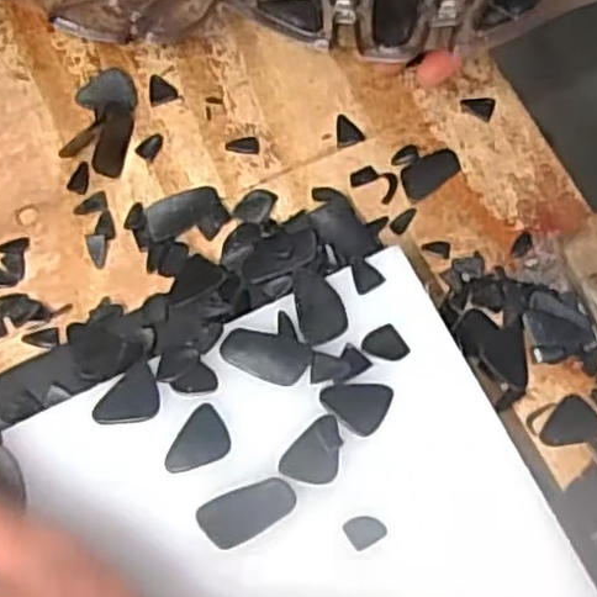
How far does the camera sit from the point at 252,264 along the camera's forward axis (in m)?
0.41

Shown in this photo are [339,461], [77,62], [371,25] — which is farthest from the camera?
[77,62]

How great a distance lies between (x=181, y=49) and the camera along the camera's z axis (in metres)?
0.45

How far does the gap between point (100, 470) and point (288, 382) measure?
0.09 meters

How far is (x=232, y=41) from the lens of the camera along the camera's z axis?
44.9 cm

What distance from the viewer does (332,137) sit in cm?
43.5

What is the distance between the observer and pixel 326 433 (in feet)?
1.18

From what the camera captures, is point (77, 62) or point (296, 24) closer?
point (296, 24)

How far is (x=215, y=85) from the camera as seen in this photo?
0.45m

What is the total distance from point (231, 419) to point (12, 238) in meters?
0.15

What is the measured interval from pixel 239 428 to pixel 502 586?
4.90 inches

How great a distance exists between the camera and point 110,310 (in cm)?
40.7

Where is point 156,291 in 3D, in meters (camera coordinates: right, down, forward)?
(-0.069, -0.004, 0.410)

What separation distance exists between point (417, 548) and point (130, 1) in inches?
11.70

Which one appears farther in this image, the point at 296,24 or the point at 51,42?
the point at 51,42

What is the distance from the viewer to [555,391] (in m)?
0.39

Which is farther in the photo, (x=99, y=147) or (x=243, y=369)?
(x=99, y=147)

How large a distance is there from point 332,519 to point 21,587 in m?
0.12

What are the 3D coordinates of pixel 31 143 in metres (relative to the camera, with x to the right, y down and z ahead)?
(-0.138, -0.081, 0.437)

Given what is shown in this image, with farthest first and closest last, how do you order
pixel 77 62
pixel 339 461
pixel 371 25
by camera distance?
pixel 77 62, pixel 371 25, pixel 339 461

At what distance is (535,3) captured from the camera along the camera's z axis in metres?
0.37

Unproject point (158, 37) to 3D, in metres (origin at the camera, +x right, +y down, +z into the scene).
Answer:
(-0.074, -0.139, 0.443)

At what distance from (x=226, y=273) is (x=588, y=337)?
0.18 meters
